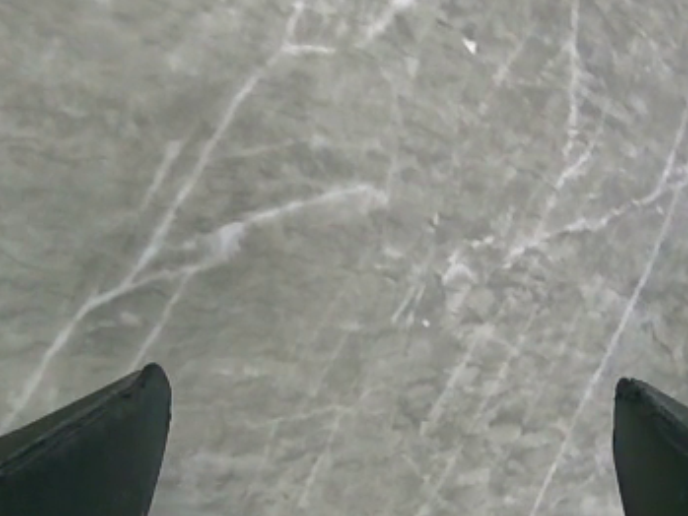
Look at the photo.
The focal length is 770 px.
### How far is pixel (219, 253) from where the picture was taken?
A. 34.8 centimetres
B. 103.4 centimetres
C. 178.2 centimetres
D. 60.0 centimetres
A.

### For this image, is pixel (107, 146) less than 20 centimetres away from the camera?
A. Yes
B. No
B.

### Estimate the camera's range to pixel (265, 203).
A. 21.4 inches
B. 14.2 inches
B.

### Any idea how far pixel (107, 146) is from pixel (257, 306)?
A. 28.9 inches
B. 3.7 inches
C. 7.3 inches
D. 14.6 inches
B.

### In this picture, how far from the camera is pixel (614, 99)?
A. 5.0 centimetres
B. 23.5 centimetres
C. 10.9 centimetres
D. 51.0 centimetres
D.

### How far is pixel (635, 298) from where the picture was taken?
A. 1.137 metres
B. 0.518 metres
B.

